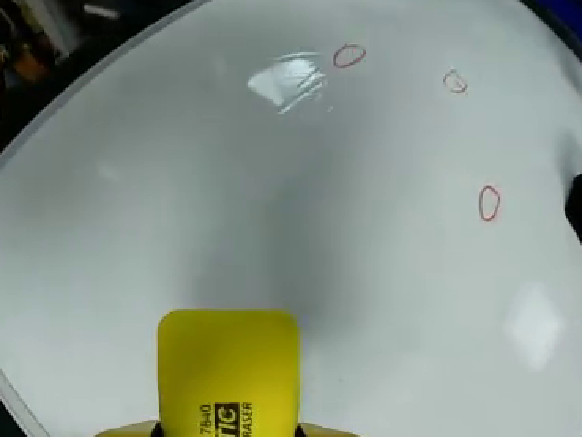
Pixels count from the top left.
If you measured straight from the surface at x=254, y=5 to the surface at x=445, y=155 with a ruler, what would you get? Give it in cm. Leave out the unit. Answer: 22
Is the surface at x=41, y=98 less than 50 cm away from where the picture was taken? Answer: yes
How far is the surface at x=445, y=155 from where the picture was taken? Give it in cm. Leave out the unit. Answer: 24
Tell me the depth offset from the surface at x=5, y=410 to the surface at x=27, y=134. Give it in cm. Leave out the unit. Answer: 7
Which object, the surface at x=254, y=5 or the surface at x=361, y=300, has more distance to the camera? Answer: surface at x=254, y=5
